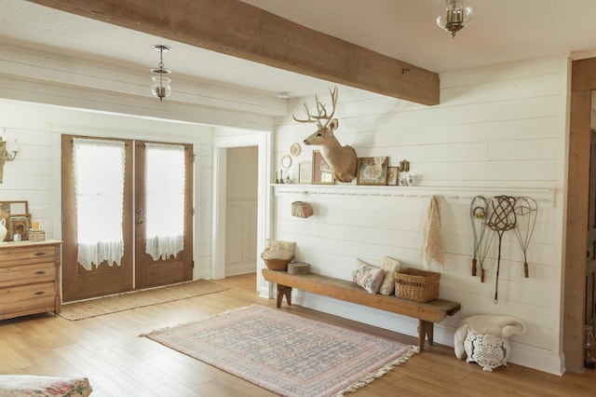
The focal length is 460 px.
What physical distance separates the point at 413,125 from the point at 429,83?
0.47 meters

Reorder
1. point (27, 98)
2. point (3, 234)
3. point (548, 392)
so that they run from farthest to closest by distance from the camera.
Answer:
point (3, 234) > point (27, 98) > point (548, 392)

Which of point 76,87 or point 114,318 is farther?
point 114,318

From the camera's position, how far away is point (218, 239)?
702 centimetres

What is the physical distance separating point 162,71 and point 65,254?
303 cm

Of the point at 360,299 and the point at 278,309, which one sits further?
the point at 278,309

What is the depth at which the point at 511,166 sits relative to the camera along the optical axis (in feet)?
12.6

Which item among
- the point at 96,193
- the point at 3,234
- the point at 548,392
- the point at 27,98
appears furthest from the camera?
the point at 96,193

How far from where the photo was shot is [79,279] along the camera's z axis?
5.68 m

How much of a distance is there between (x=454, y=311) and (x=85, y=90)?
12.6ft

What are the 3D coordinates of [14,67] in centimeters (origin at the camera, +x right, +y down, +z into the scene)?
(-220, -101, 360)

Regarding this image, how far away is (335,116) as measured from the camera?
16.9 ft

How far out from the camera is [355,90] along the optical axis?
4.89 meters

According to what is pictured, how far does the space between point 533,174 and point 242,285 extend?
4167 mm

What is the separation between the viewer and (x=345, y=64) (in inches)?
126

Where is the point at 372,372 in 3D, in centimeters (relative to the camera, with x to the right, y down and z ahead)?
(57, 135, 360)

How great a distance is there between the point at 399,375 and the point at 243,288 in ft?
10.6

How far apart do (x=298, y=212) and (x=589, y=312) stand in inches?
120

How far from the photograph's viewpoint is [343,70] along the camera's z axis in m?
3.19

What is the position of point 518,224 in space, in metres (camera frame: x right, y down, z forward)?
(1.81, 0.21, 3.82)

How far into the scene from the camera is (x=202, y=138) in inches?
269

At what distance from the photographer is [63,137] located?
546 centimetres

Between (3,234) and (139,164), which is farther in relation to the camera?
(139,164)
